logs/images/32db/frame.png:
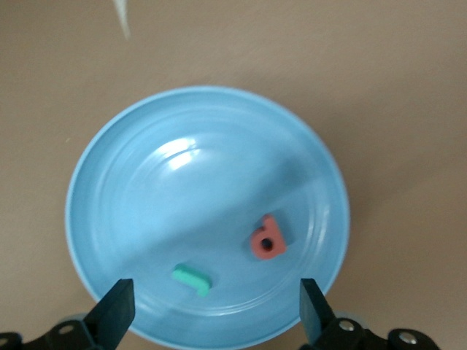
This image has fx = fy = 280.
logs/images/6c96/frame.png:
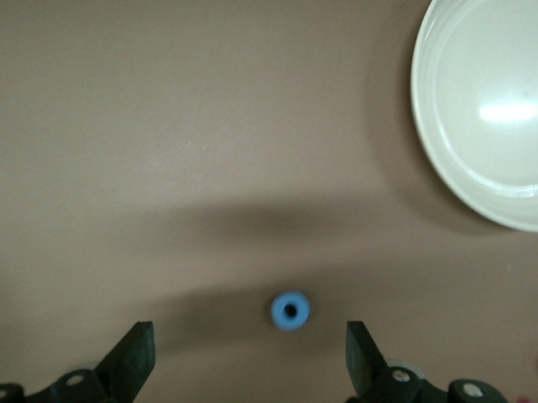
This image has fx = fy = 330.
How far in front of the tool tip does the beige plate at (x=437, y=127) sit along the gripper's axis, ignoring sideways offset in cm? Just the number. 7.1
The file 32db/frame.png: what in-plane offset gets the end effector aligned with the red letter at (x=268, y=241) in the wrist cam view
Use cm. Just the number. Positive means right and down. [+3.5, -0.8]
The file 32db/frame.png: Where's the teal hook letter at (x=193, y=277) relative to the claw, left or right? left
